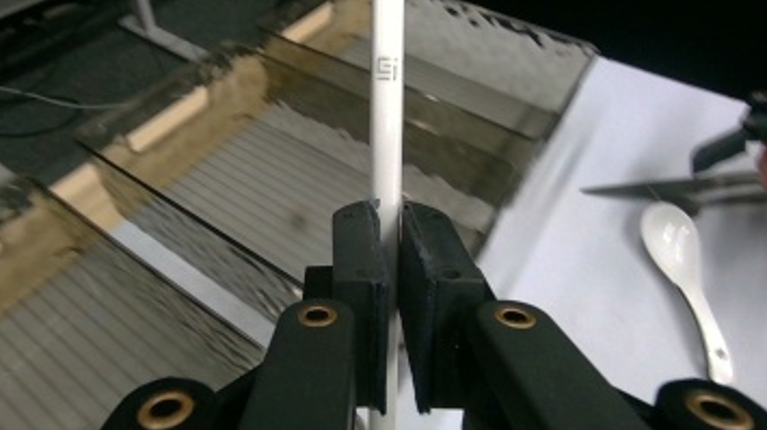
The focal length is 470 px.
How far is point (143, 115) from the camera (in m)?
0.353
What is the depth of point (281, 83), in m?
0.405
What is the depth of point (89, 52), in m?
1.639
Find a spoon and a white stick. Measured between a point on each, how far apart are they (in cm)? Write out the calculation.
Spoon: at (668, 227), depth ≈ 34.5 cm
White stick: at (385, 141), depth ≈ 11.4 cm
Offset in the image plane ≈ 23.3 cm
Depth offset = 34.5 − 11.4 = 23.1 cm
Distance = √(offset in the image plane² + depth offset²) = √(23.3² + 23.1²) = 32.8 cm
